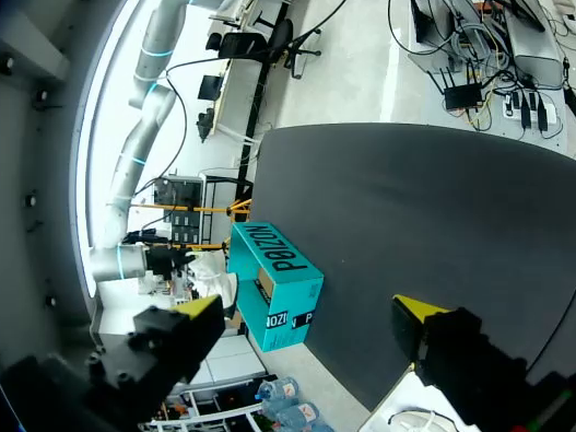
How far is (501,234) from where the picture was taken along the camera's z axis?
245 millimetres

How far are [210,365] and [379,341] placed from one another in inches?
117.61

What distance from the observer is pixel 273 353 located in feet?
8.353

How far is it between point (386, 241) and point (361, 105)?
139.7 centimetres

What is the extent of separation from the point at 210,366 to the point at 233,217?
2074 mm

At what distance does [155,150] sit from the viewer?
262.3 cm

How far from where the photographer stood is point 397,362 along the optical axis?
0.390 metres

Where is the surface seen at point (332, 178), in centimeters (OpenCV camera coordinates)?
(12.2, -10.2, 61.8)

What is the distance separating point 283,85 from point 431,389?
3083 mm

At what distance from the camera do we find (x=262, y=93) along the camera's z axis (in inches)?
124.17

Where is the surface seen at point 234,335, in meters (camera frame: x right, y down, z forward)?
(-0.892, 1.913, 3.296)

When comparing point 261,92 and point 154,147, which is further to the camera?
point 261,92

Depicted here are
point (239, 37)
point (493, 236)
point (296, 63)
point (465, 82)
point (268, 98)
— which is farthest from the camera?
point (268, 98)

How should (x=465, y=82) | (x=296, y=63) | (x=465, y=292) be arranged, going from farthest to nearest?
(x=296, y=63) > (x=465, y=82) > (x=465, y=292)

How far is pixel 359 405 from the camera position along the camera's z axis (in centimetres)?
130.8

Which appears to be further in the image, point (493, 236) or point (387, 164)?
point (387, 164)

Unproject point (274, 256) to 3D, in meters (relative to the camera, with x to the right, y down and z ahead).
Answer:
(-0.039, 0.120, 0.677)

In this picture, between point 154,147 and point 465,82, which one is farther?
point 154,147

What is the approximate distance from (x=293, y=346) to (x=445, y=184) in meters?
2.334

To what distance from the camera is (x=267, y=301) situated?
2.895ft

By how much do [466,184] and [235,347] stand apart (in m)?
3.560

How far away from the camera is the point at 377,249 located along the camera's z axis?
477 millimetres

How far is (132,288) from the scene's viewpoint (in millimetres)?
2950
